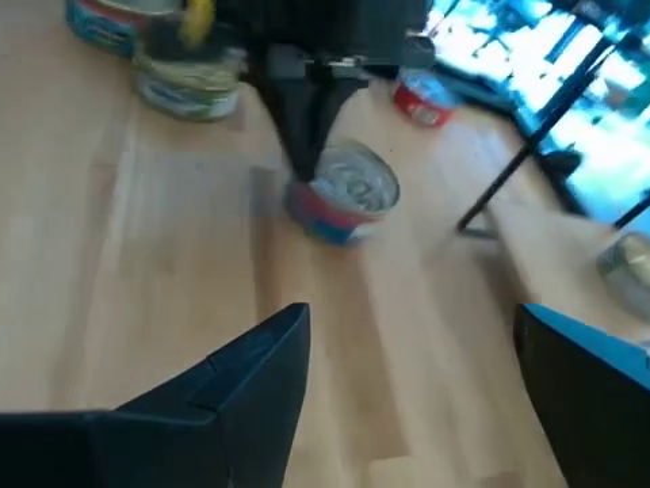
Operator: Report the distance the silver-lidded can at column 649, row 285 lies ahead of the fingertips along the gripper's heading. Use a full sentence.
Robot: In the gripper's forward direction, the gap from the tips to the silver-lidded can at column 649, row 285 measures 9.8 in.
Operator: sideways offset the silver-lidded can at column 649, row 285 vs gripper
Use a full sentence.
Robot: The side offset from the fingertips to the silver-lidded can at column 649, row 285 works out to 8.9 in to the right.
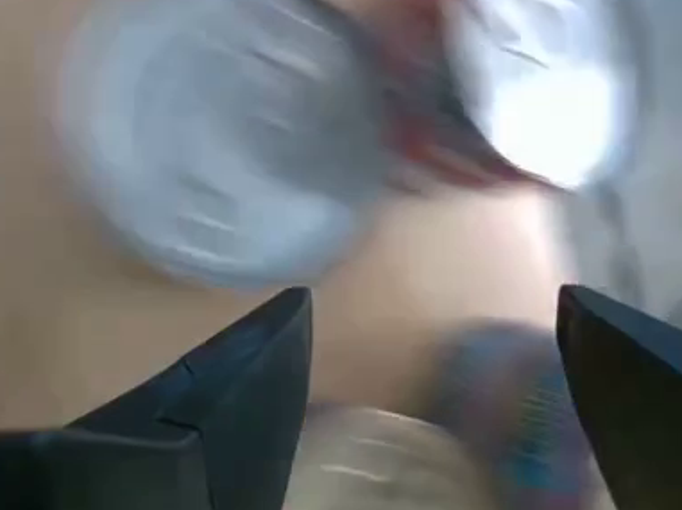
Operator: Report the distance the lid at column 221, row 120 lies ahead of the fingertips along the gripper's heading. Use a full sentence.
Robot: In the gripper's forward direction, the gap from the tips to the lid at column 221, row 120 measures 1.9 in.
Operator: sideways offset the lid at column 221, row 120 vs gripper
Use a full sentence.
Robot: The side offset from the fingertips to the lid at column 221, row 120 works out to 2.1 in to the left.
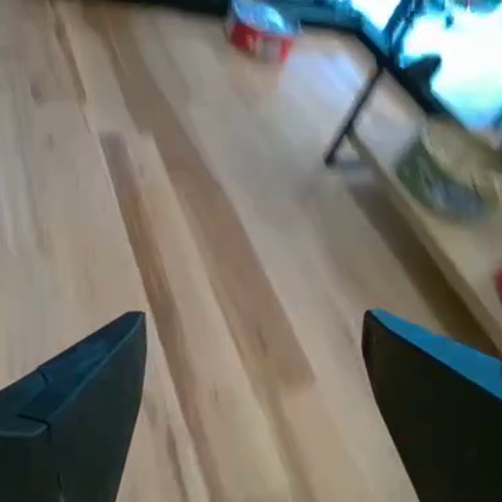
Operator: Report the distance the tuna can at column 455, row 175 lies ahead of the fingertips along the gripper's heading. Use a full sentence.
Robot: In the gripper's forward direction, the gap from the tips to the tuna can at column 455, row 175 measures 9.1 in.
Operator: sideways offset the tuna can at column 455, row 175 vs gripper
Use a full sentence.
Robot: The side offset from the fingertips to the tuna can at column 455, row 175 works out to 6.3 in to the right.
